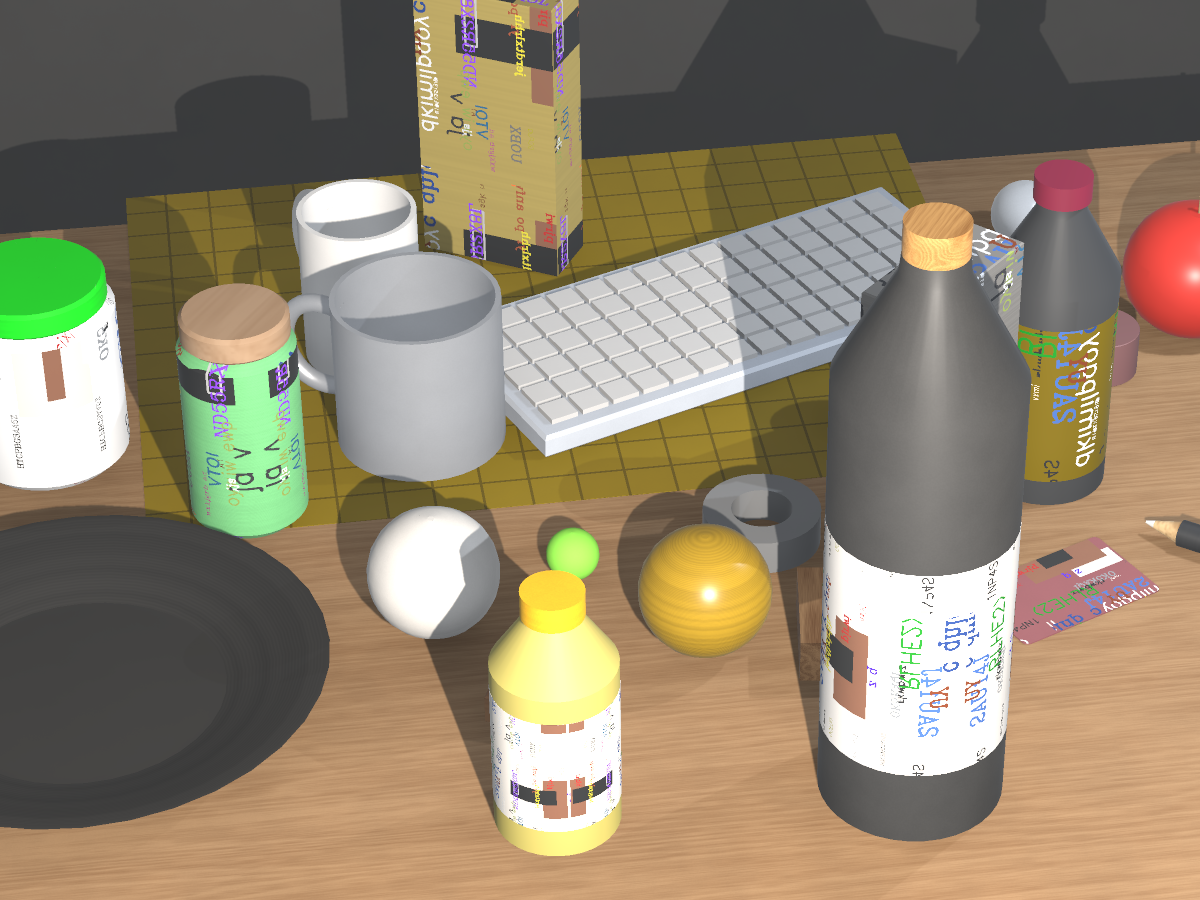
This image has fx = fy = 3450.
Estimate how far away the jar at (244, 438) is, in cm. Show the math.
Actual size ≈ 13.4 cm
Endpoints: (230, 284), (253, 537)
Size in pixels = √((253 - 230)² + (537 - 284)²) = 254 px
Distance = focal length · actual size / size in pixels = 3450 · 13.4 / 254 = 182.0 cm
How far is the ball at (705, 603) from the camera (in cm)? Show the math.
Actual size ≈ 6.5 cm
Endpoints: (705, 524), (705, 657)
Size in pixels = 657 - 524 = 133 px
Distance = focal length · actual size / size in pixels = 3450 · 6.5 / 133 = 168.6 cm
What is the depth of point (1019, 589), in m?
1.761
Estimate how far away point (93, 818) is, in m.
1.597
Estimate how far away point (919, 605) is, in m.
1.527
